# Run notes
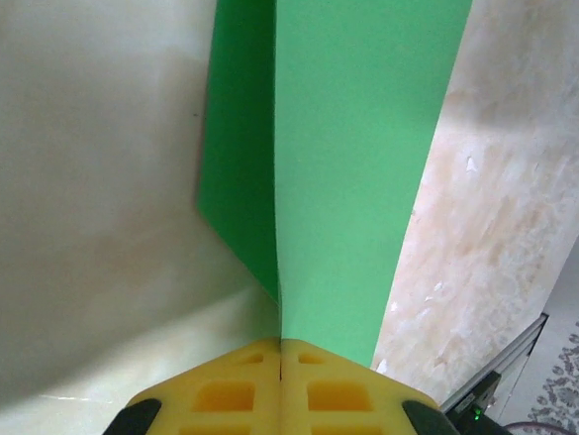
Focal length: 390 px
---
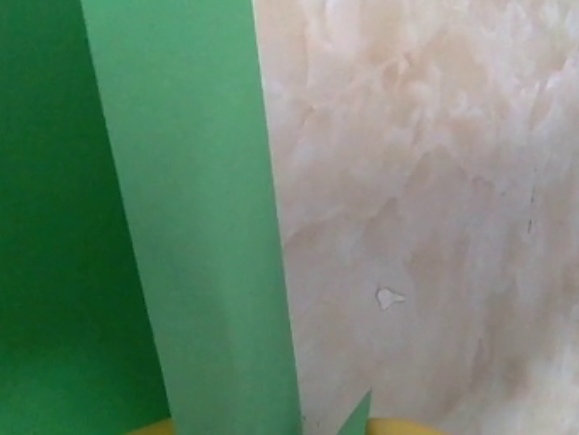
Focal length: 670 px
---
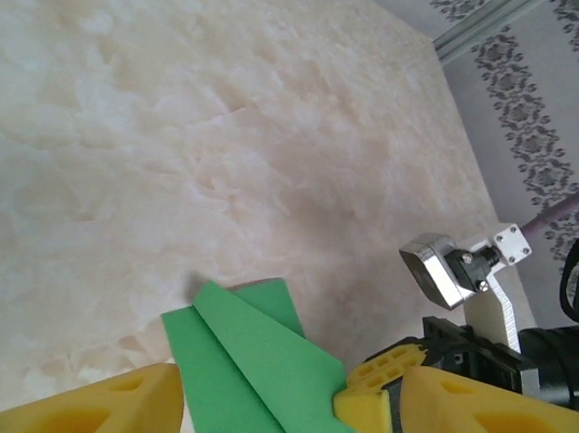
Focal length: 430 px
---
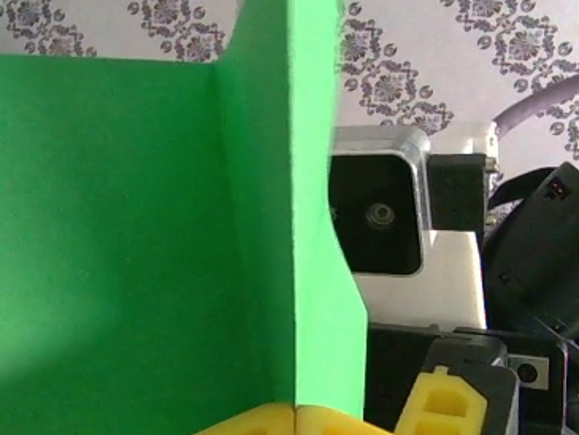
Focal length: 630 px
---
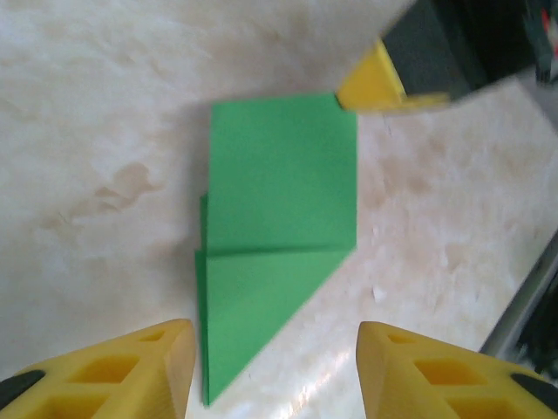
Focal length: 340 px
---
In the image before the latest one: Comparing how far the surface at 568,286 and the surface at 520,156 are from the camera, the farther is the surface at 520,156.
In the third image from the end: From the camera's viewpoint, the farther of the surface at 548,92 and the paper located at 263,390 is the surface at 548,92.
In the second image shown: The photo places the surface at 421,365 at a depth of 22.7 cm.
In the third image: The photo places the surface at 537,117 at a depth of 69.5 cm.
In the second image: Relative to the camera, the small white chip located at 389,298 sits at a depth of 20.8 cm.
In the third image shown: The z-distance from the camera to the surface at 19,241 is 19.6 cm.
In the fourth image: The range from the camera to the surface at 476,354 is 17.5 cm.
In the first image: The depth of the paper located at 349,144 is 11.9 cm.
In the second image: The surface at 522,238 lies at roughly 28.6 cm from the camera.
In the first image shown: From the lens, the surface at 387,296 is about 17.7 cm away.
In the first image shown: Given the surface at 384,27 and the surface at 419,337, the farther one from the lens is the surface at 419,337.
